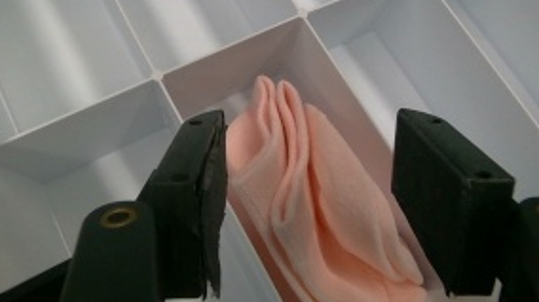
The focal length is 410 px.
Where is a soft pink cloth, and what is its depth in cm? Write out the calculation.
Location: (312, 200)
Endpoints: (267, 247), (367, 175)
Span in pixels = sqrt((367 - 267)^2 + (247 - 175)^2) = 123 px
Actual span: about 4.0 cm
Depth = focal length * actual span / span in pixels = 410 * 4.0 / 123 = 13.3 cm
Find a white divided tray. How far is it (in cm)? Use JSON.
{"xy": [92, 6], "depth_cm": 20.0}
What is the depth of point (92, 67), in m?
0.190
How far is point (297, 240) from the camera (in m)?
0.131
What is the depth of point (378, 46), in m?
0.217
